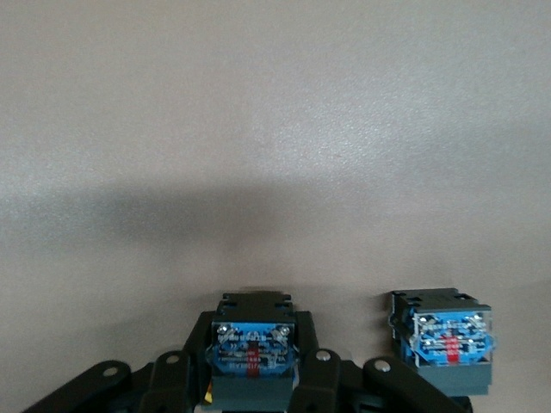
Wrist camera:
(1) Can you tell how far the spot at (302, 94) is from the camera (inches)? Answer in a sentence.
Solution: The spot at (302, 94) lies at roughly 6.1 inches from the camera.
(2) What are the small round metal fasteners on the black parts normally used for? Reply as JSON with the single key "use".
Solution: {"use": "holding parts together"}
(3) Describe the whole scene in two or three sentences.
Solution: Most of the view is a plain greyish surface with a soft dark shadow and a faint shine across it. Along the bottom edge are black mechanical parts with small round fasteners, together with boxy parts that have blue see-through faces and a touch of red.
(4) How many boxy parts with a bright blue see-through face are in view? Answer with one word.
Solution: Two
